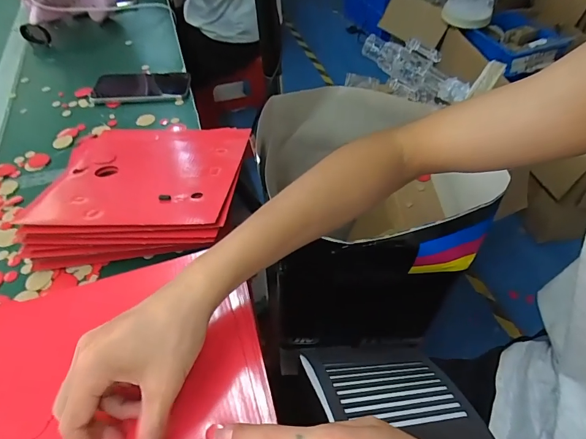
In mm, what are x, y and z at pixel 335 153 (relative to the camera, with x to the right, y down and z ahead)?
(40, -60, 351)

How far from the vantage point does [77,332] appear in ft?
1.083

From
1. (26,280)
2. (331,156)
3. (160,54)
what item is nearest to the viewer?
(331,156)

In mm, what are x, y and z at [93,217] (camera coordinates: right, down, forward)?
(-216, -1, 422)

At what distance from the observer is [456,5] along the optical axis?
152.3cm

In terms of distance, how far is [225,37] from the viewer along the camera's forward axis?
48.42 inches

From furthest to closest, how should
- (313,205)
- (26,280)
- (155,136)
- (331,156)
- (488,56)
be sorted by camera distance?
(488,56)
(155,136)
(26,280)
(331,156)
(313,205)

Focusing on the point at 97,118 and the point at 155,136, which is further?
the point at 97,118

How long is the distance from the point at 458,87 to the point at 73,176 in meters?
0.777

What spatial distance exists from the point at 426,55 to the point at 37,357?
0.960m

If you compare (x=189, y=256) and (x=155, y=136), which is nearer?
(x=189, y=256)

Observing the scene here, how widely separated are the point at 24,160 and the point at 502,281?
4.261 feet

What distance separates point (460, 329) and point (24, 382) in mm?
1131

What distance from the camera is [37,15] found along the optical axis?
806 millimetres

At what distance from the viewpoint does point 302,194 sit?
1.040ft

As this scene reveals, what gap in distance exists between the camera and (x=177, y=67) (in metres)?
0.733

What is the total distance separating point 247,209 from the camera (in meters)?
1.046

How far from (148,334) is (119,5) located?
92.1 cm

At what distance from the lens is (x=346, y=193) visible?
1.068ft

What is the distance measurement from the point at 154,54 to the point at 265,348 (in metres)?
0.840

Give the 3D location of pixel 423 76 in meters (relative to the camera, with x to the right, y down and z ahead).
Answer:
(0.331, -0.359, 0.958)

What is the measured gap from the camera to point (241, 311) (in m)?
0.339

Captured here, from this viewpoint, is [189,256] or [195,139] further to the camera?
[195,139]
